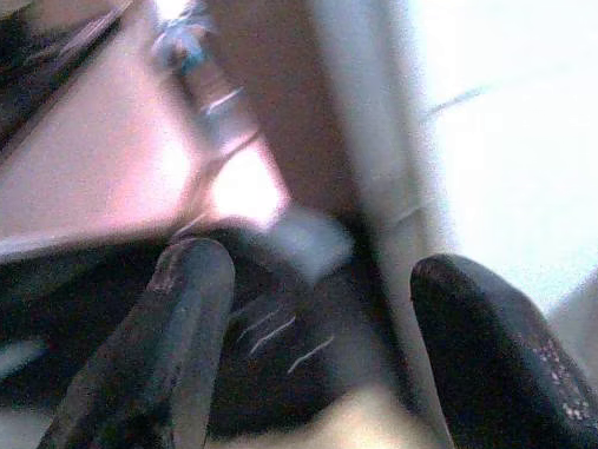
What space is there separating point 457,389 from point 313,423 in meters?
0.161

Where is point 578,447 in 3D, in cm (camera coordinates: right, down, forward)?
(3.2, 2.6, 5.6)

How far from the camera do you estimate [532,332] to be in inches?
2.72

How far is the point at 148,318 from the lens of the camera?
0.069 meters

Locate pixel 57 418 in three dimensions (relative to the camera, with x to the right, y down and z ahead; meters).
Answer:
(-0.030, 0.024, 0.059)

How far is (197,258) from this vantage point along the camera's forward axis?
0.087 meters

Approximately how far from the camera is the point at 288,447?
22.6 cm

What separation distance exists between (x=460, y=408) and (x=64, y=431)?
6.1 centimetres

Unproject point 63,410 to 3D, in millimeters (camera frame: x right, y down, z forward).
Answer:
(-30, 24, 59)

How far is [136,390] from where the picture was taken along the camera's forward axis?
59 mm

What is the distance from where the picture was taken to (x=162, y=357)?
64 mm

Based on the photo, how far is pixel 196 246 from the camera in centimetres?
9.2

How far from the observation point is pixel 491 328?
7.1cm

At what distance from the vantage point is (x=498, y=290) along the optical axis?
79 millimetres

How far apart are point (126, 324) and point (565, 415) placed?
59 millimetres
